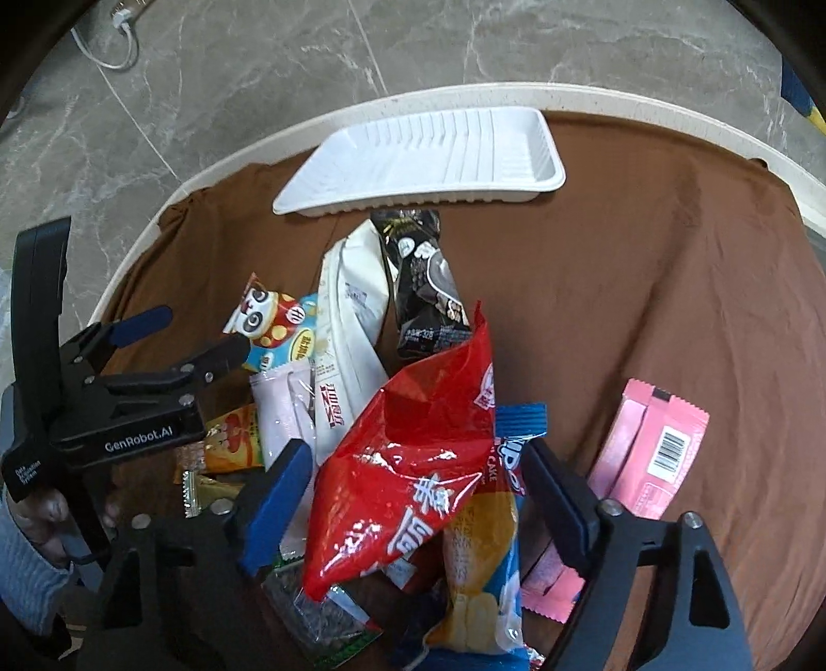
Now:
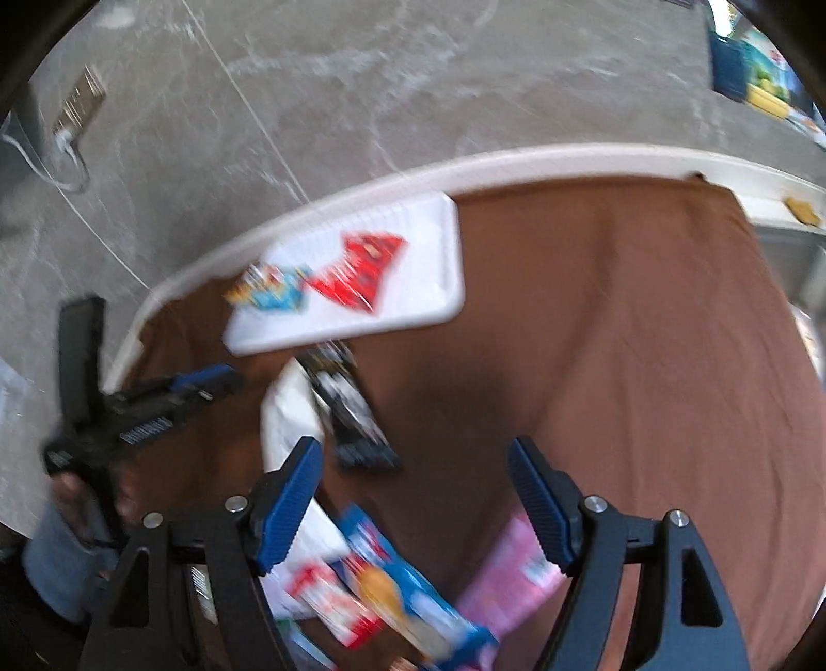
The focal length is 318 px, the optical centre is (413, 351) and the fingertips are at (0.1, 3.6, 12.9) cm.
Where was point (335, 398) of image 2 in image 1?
[410, 262]
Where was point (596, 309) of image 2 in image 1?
[685, 233]
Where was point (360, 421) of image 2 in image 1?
[437, 289]
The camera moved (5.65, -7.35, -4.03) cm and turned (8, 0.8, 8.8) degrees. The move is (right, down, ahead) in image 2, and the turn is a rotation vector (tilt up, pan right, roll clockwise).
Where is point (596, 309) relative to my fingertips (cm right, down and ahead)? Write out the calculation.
Match in image 1: (685, 233)
Lens distortion: too large to triangulate
Depth: about 23.8 cm
Right of the camera: about 15.7 cm
Down from the camera: about -3.6 cm
Offset = (right, down, depth) - fingertips = (15.7, -3.6, 23.8) - (0.1, 3.6, 12.9) = (15.6, -7.2, 10.9) cm
Would the fingertips close on that exact spot? no
